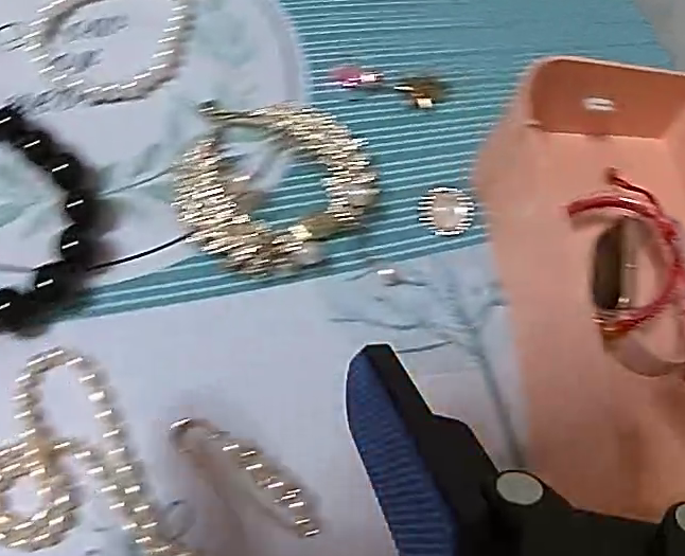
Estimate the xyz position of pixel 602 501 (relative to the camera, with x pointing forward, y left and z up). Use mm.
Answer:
(187, -86, -71)

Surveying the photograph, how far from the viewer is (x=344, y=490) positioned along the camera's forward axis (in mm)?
200

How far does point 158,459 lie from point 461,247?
0.443ft

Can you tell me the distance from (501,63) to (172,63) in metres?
0.159

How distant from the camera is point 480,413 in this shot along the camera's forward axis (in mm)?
224

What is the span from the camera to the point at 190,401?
0.649 ft

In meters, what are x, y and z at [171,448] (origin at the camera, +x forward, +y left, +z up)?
(0.190, 0.050, -0.053)

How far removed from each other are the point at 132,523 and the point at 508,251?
160 millimetres

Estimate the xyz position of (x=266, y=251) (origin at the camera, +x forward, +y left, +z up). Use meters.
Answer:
(0.217, 0.025, 0.009)

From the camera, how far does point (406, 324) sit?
0.230 meters

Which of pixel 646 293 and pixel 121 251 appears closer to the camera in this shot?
pixel 121 251

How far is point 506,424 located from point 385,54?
16.7 cm

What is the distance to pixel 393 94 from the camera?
0.900 ft

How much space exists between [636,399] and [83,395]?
20.7cm

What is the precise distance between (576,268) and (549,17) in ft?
0.639

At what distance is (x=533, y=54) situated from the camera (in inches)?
12.33

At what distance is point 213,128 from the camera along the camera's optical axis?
242 millimetres

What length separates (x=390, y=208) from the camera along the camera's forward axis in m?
0.248

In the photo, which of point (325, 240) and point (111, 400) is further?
point (325, 240)

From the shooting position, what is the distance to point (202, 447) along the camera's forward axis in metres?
0.193

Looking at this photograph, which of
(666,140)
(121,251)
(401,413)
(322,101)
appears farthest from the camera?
(666,140)

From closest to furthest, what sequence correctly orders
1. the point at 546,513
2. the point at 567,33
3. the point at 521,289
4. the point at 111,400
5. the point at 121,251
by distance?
the point at 546,513, the point at 111,400, the point at 121,251, the point at 521,289, the point at 567,33

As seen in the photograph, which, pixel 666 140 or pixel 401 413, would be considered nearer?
pixel 401 413
